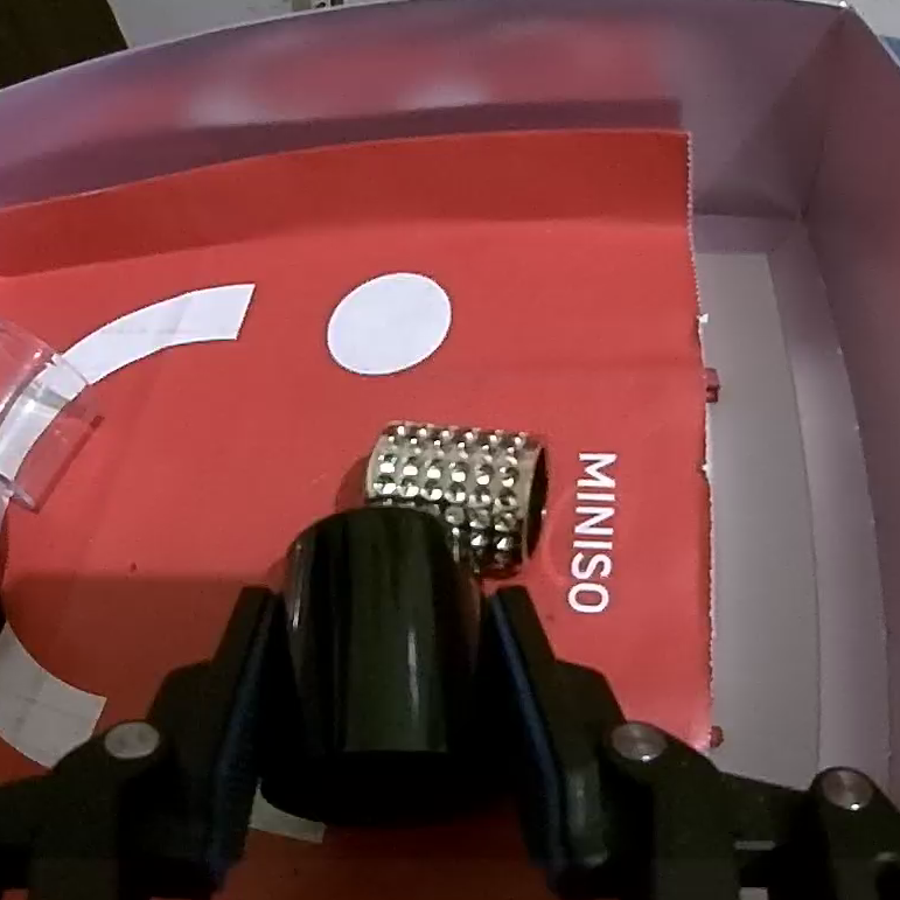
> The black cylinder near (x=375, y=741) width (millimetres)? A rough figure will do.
about 26 millimetres
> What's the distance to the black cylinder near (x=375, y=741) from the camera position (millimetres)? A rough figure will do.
about 84 millimetres
